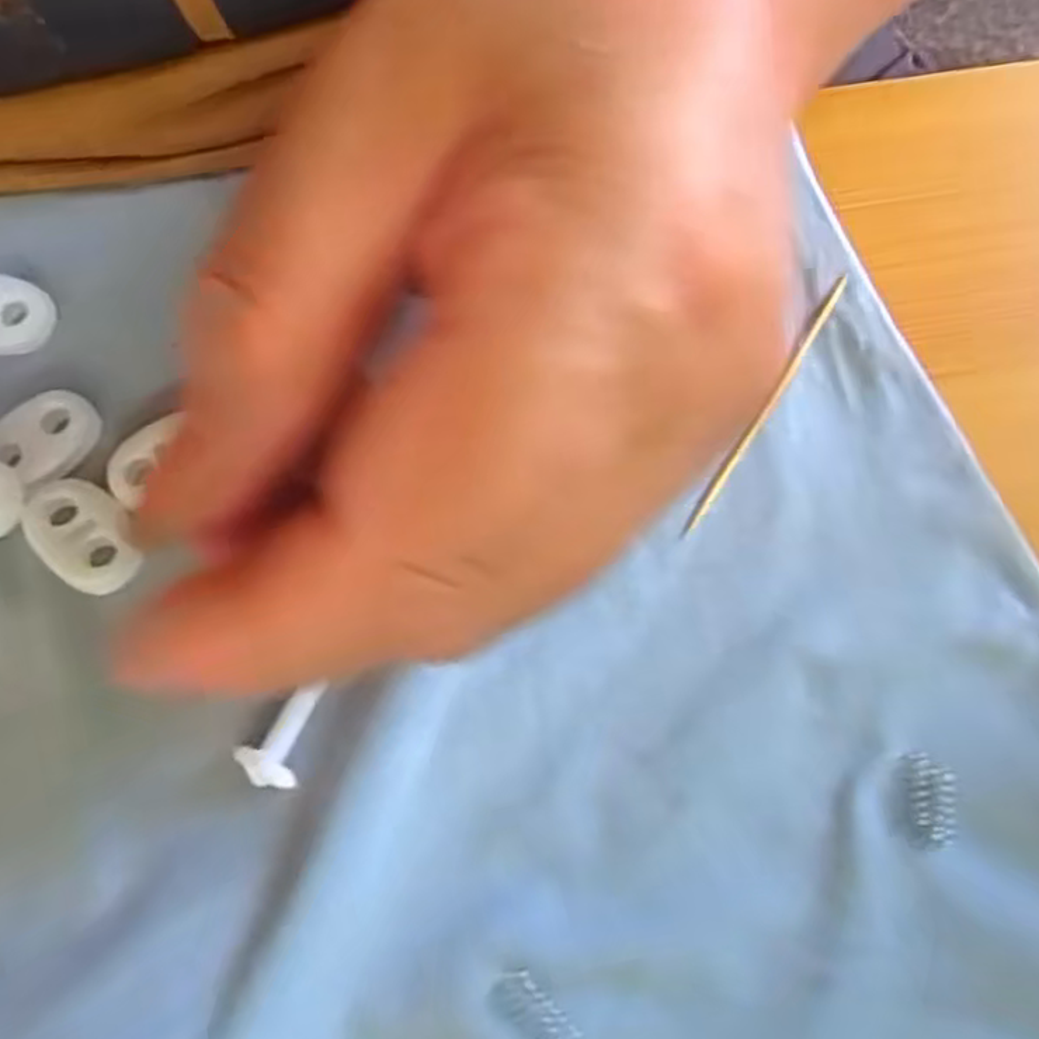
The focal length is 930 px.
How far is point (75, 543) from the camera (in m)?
0.158
